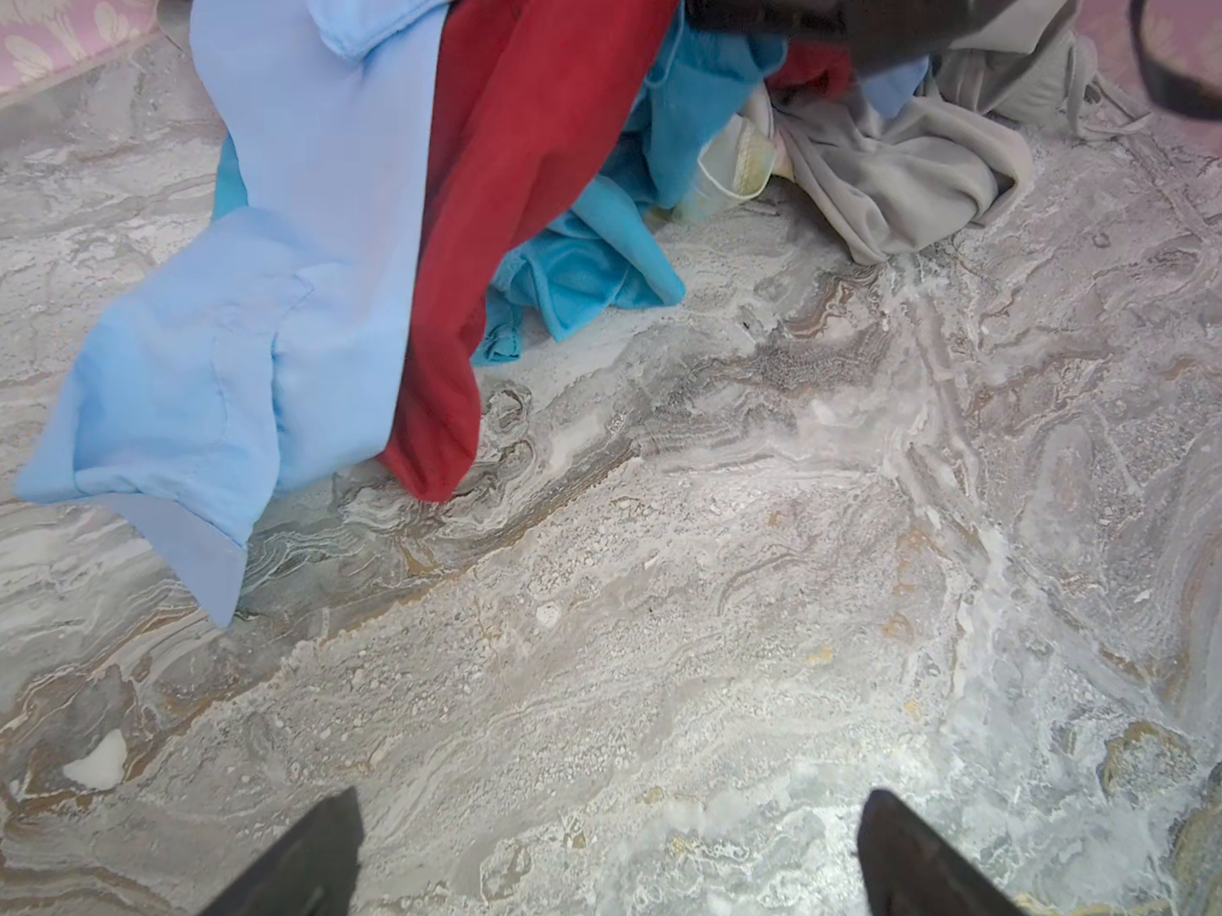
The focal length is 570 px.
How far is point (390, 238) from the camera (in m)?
0.213
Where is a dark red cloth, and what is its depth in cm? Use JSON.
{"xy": [544, 65], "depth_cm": 19.5}
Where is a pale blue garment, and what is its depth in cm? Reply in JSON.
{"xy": [235, 378], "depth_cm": 20.9}
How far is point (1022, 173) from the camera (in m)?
0.309
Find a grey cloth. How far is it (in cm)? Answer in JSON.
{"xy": [911, 177], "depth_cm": 31.7}
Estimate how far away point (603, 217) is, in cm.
27.4
